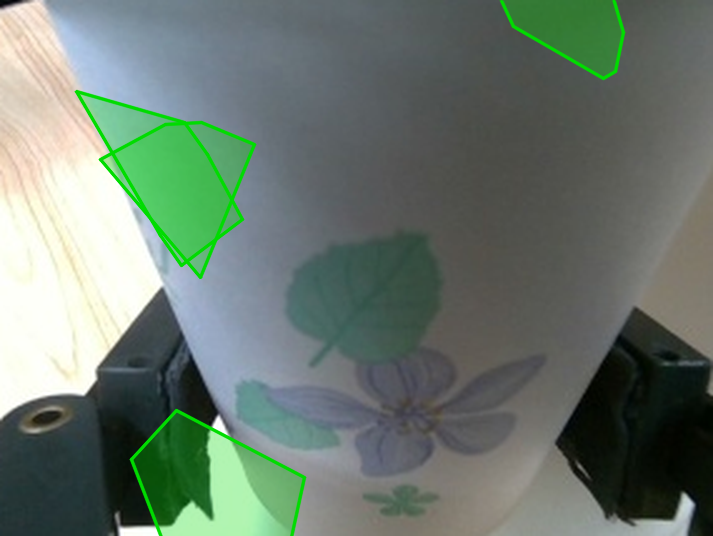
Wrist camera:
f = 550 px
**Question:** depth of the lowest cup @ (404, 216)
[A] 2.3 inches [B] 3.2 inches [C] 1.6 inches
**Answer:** [C] 1.6 inches

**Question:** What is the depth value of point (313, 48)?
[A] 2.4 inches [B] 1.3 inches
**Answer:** [B] 1.3 inches

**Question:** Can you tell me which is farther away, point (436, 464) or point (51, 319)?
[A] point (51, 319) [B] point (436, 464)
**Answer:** [A] point (51, 319)

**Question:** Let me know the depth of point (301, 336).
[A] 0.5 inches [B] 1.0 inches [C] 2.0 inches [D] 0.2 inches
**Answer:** [C] 2.0 inches

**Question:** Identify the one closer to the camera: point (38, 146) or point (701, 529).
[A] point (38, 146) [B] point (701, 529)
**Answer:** [B] point (701, 529)

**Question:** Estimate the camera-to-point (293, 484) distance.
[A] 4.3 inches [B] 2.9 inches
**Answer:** [B] 2.9 inches

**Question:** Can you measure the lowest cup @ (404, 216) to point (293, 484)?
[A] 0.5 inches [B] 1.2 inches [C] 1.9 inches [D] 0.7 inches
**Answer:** [C] 1.9 inches

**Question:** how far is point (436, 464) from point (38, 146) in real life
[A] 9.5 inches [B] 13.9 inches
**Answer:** [A] 9.5 inches

